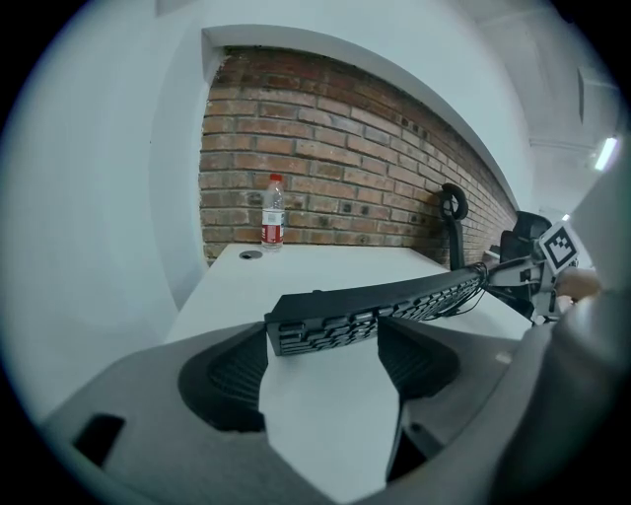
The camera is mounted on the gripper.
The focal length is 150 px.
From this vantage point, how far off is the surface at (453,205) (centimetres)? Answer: 60.4
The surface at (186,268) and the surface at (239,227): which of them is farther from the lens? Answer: surface at (239,227)
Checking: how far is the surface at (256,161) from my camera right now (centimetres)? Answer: 39.6
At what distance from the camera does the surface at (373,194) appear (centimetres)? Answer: 53.9
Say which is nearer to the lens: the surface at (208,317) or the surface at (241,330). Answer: surface at (241,330)
